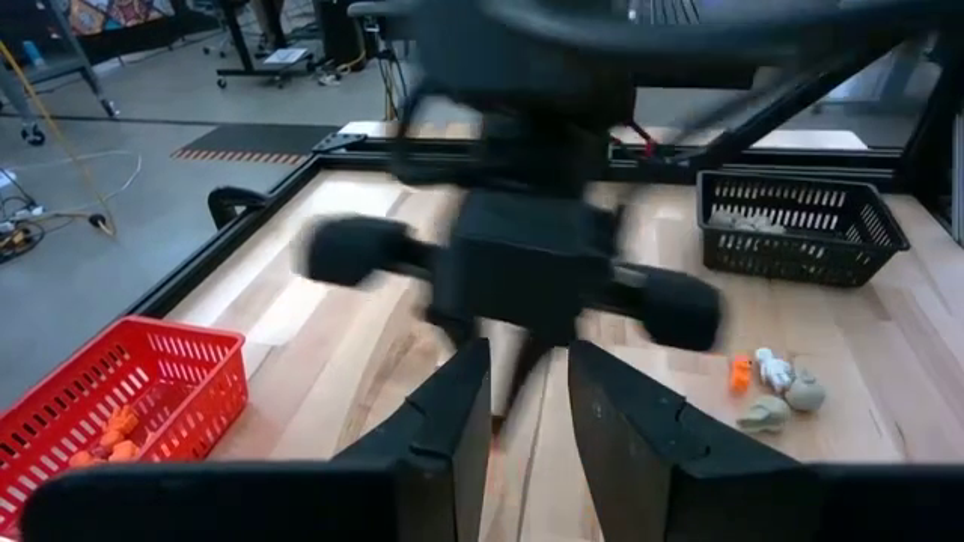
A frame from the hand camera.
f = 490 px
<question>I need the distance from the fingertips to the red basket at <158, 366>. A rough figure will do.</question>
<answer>376 millimetres</answer>
